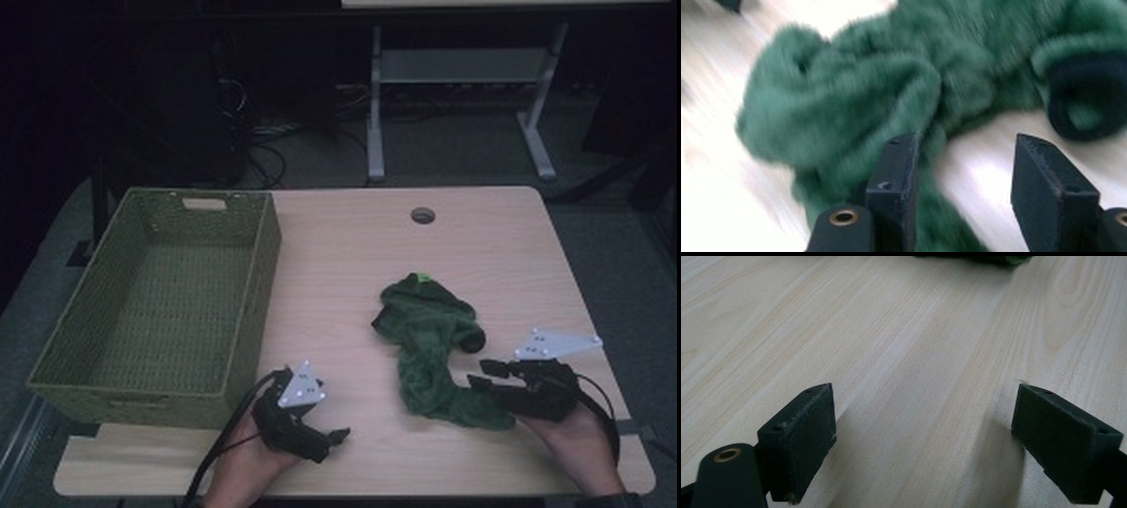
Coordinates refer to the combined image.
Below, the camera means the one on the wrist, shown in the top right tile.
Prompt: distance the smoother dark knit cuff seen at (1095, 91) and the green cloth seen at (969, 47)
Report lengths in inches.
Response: approx. 2.2 in

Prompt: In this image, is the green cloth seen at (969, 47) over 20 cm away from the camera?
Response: no

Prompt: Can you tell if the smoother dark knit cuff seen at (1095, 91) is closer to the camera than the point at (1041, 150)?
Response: no

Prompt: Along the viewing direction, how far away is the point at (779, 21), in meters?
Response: approx. 0.255 m

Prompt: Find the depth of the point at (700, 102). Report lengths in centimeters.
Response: approx. 22.0 cm

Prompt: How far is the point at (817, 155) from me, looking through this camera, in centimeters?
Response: approx. 13.2 cm

